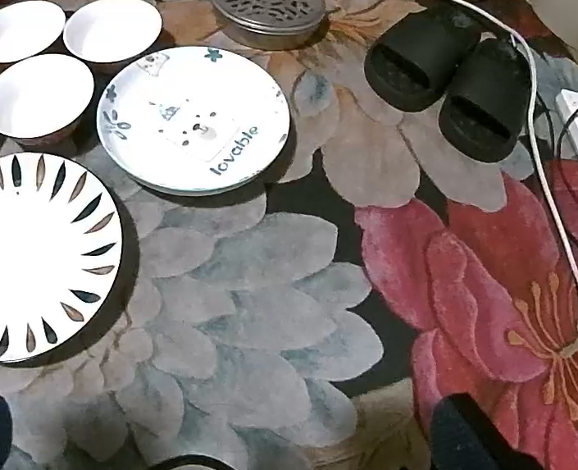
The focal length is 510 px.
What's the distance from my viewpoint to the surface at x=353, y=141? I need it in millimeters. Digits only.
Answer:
539
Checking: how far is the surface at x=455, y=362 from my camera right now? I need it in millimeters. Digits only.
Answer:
444
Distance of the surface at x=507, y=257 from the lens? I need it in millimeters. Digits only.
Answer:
509
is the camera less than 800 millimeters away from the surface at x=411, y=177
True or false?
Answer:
True
